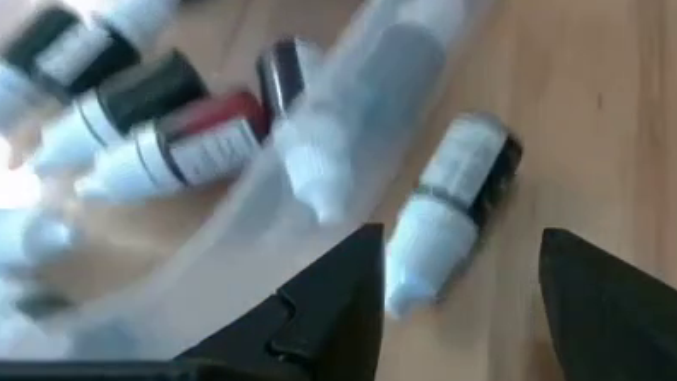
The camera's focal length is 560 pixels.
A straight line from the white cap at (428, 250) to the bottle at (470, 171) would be 2.2 centimetres long.
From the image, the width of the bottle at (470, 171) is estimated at 1.8 centimetres.
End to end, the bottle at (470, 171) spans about 5.5 centimetres.
